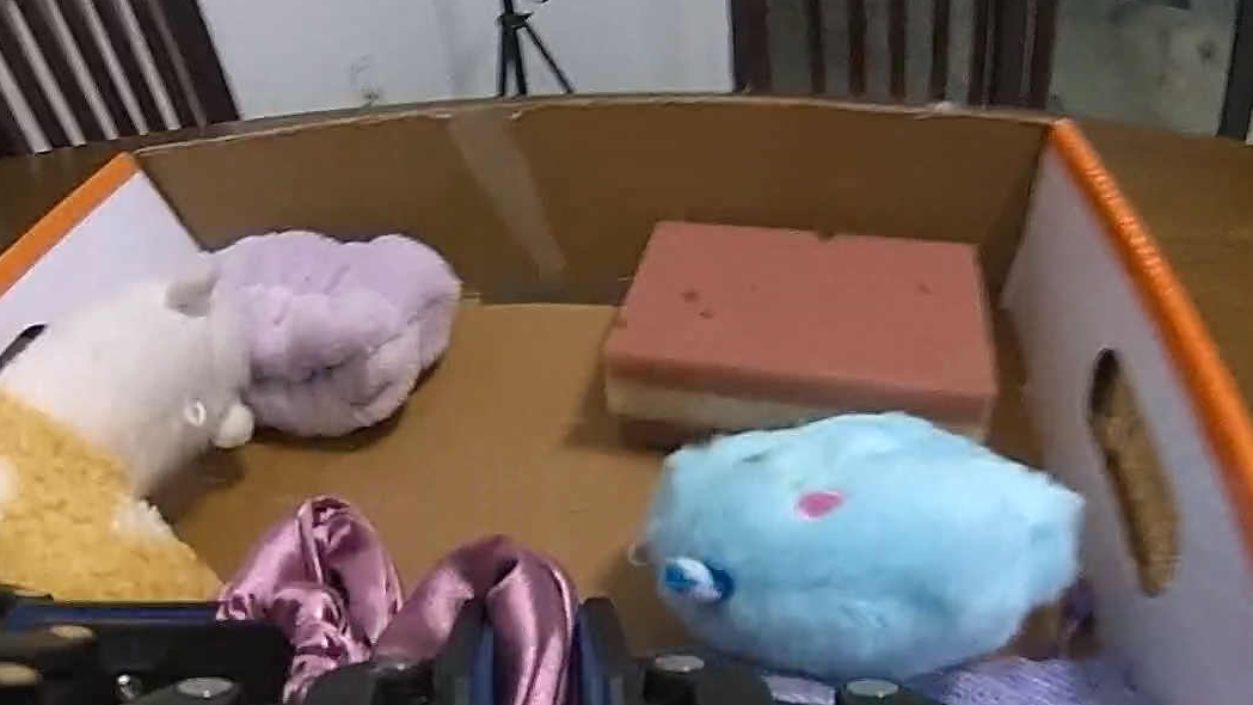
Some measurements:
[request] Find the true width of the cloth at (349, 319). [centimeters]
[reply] 6.2
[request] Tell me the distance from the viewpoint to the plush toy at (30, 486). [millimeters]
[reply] 185
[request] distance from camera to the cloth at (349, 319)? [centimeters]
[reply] 24.1
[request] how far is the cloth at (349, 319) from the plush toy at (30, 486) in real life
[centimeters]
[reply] 9.8
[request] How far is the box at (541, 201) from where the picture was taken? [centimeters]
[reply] 28.1
